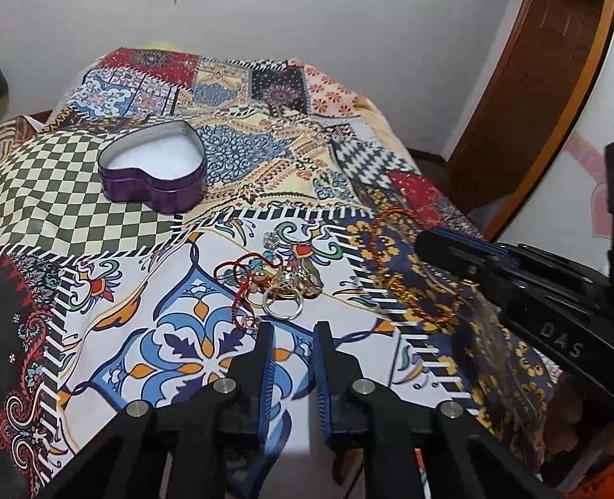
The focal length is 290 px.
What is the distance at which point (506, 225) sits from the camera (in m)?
1.067

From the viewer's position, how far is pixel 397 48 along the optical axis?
4.320 feet

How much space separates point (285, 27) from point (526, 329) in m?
1.527

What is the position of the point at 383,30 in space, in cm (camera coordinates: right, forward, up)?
(43.4, 121.5, 121.5)

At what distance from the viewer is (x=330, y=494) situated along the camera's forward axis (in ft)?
0.249

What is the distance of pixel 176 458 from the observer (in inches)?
1.86

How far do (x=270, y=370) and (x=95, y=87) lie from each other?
0.568 meters

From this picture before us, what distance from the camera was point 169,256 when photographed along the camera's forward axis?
16.2 cm

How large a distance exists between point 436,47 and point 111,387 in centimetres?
203.8

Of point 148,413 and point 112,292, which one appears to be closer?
point 148,413

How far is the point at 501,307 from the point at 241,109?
40.9 cm

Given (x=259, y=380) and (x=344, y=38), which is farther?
(x=344, y=38)

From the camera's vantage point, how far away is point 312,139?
0.310 meters

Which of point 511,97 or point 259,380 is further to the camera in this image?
point 511,97

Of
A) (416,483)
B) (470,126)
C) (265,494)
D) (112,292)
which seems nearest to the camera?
(416,483)

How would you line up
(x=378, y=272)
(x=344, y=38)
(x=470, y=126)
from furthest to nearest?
(x=470, y=126) → (x=344, y=38) → (x=378, y=272)

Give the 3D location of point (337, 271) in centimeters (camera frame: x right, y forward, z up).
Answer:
(1.9, 17.9, -1.4)

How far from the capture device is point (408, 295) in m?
0.169

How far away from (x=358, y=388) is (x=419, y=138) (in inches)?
86.70

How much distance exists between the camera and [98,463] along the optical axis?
0.131 ft

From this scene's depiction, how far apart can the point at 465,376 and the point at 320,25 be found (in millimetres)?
1572

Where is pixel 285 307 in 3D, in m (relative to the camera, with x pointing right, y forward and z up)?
(-0.011, 0.148, -0.030)

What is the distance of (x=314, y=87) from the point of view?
26.13 inches
